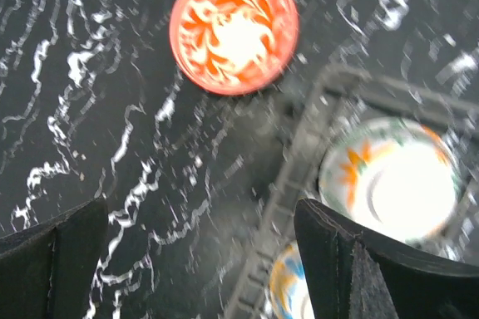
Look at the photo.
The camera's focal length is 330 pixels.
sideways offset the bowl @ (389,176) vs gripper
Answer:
For the bowl @ (389,176): 14.5 cm right.
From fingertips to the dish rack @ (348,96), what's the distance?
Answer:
I estimate 24.1 cm.
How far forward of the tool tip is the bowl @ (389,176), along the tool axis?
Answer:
Something like 7.4 cm.
